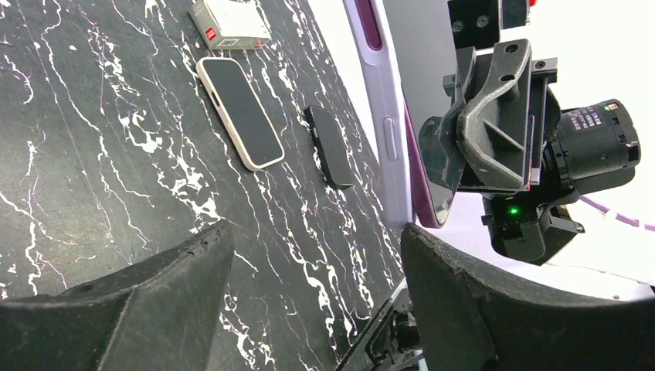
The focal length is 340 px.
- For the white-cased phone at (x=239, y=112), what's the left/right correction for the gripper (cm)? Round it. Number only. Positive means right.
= -10
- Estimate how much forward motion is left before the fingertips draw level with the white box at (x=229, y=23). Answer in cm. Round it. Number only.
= 36
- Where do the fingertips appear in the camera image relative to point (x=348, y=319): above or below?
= Above
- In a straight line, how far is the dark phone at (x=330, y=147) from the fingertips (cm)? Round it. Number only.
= 45
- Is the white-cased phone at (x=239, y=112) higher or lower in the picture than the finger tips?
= Higher
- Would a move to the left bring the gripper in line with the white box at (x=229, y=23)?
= Yes
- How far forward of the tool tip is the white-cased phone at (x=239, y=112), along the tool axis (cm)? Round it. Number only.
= 26
